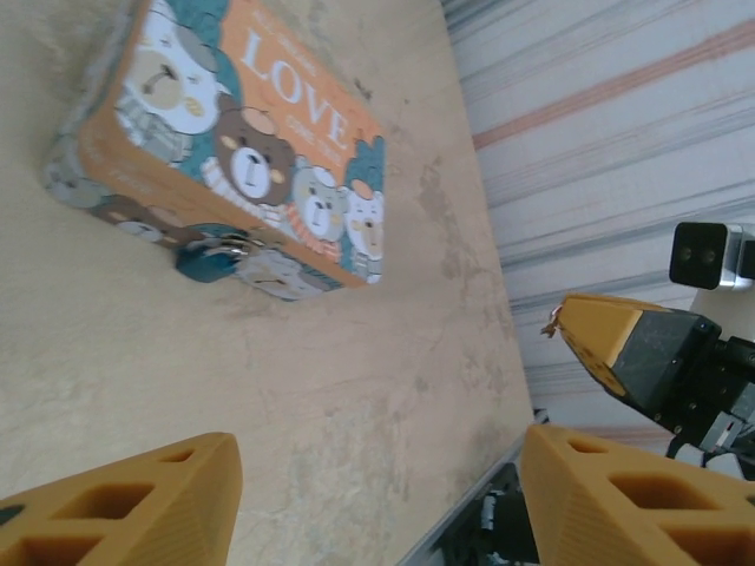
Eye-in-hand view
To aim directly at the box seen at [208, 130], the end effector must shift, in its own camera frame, up.
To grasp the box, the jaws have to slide left.
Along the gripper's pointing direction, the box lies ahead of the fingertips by fourteen centimetres.
